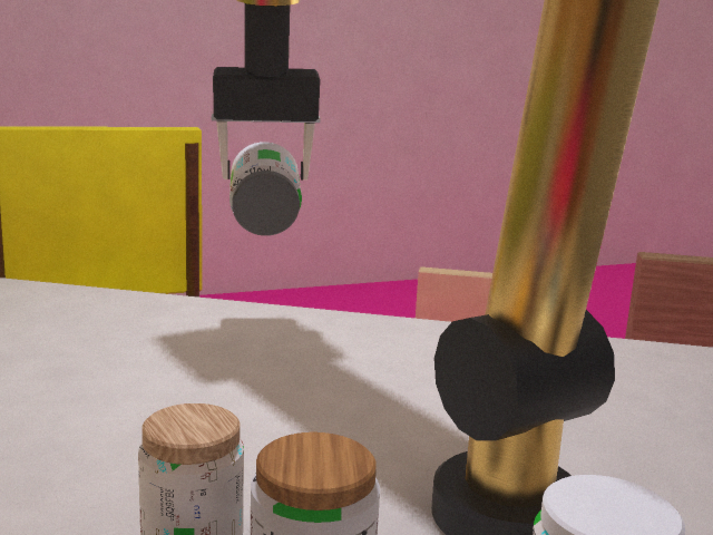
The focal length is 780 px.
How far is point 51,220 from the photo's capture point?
1.487m

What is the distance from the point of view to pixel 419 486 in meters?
0.690

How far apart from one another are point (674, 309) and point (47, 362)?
1.381 meters

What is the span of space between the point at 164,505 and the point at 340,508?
0.131m

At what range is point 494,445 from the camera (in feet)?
1.960

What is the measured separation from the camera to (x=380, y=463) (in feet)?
2.382

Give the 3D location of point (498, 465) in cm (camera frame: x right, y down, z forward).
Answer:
(10.8, 15.1, 59.9)

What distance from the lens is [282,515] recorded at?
0.486 meters

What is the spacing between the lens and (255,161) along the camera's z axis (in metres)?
0.925

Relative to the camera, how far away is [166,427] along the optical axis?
54.7 centimetres

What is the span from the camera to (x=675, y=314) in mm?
1775

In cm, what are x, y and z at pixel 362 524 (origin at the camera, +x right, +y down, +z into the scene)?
(0.4, 16.4, 49.8)

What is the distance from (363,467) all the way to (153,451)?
0.147 meters

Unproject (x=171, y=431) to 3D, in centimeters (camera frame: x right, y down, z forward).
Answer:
(-13.0, 11.5, 54.1)

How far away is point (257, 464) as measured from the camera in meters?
0.509

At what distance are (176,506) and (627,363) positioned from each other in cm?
67.1

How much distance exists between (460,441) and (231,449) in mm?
304
